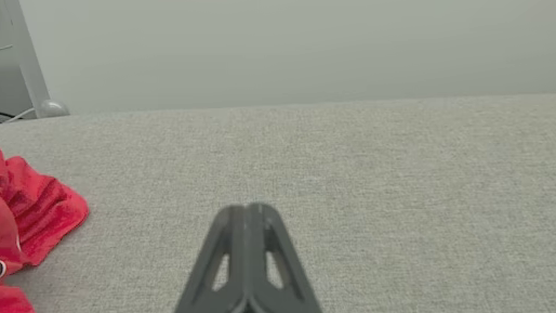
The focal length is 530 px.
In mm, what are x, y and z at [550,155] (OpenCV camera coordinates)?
(184, 0, 376)

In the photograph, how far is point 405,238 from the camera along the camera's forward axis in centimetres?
30.8

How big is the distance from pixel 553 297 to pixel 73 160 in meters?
0.328

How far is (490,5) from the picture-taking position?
64.2cm

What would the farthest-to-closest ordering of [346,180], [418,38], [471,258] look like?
[418,38]
[346,180]
[471,258]

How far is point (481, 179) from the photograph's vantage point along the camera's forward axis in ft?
1.164

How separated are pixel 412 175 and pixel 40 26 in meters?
0.533

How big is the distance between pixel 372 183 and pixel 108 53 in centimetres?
46.2

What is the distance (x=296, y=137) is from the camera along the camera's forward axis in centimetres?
41.1

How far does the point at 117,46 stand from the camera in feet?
2.224

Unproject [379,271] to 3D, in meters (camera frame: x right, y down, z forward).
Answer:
(0.054, 0.062, 0.288)

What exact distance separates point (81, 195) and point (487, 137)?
29.2cm

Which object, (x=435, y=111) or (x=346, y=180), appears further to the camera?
(x=435, y=111)

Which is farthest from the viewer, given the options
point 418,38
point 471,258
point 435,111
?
point 418,38

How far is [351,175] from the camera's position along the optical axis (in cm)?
36.0

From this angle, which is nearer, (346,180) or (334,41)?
(346,180)

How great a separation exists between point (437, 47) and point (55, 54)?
19.32 inches

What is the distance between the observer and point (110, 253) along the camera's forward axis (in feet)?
1.000

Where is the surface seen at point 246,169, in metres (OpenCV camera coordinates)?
(-0.023, 0.009, 0.372)

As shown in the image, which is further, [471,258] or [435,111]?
[435,111]

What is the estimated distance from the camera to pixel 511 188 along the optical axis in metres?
0.344

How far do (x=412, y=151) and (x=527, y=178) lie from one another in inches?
2.93

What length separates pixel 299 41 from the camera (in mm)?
670
